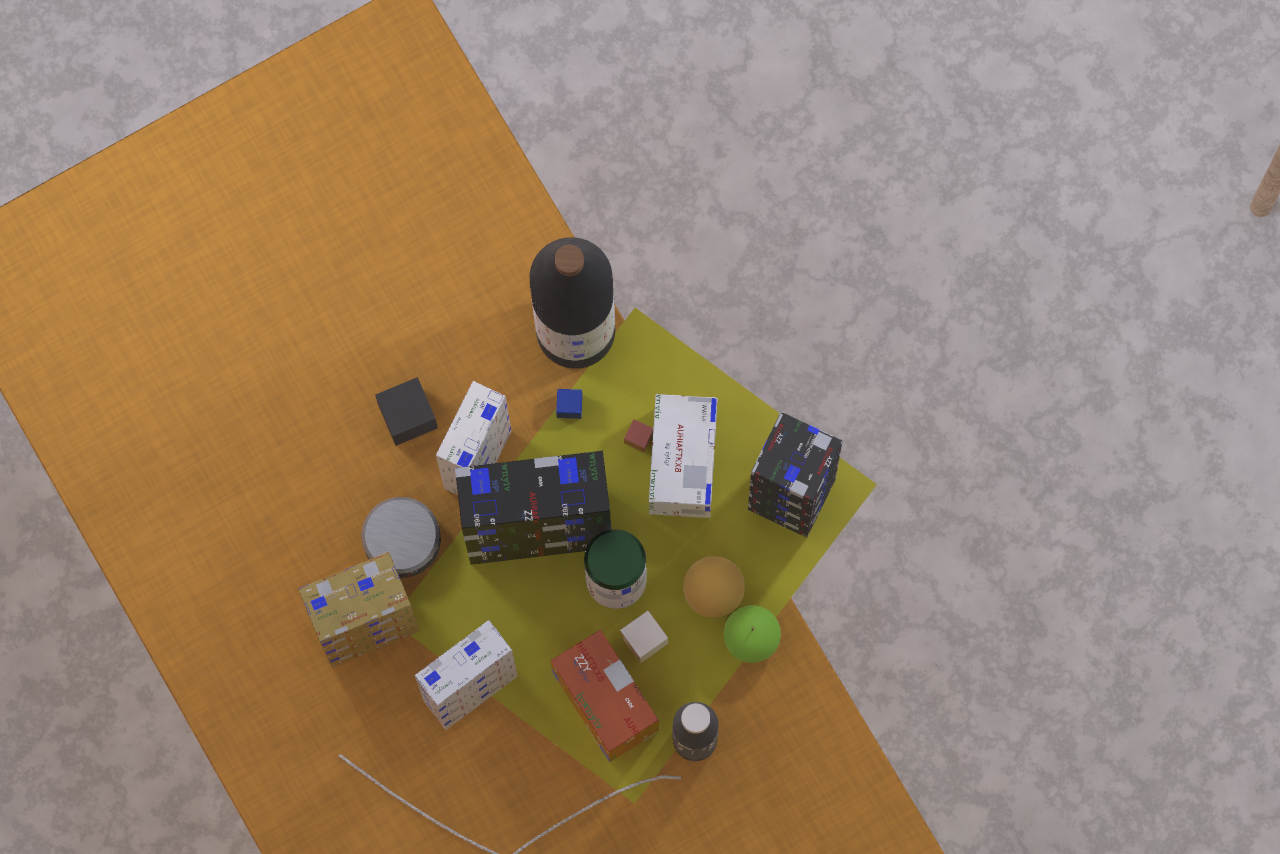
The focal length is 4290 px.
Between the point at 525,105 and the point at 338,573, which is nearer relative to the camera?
the point at 338,573

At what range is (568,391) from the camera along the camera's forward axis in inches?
185.20

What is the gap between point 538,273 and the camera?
4501 millimetres

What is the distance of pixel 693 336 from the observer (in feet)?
18.191

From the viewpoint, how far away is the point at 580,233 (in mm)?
5576

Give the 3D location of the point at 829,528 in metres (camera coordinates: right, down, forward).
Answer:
(0.208, 0.111, 4.697)

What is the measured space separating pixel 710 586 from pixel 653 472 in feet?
0.456

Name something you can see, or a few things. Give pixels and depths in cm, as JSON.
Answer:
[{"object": "box", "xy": [794, 474], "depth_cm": 450.2}]

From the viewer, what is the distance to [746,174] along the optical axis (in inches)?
220.12

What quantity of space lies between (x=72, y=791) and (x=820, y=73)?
4.409 feet

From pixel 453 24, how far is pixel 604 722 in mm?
1377

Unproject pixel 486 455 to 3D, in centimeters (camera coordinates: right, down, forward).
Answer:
(-16.5, 3.1, 461.6)

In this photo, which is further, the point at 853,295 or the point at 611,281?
the point at 853,295

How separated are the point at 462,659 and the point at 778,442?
0.403 m

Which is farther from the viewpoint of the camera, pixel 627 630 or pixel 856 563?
pixel 856 563

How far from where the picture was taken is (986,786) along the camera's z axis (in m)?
5.415

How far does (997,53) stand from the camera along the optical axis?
562.4 cm

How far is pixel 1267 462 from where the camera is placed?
550.3 cm
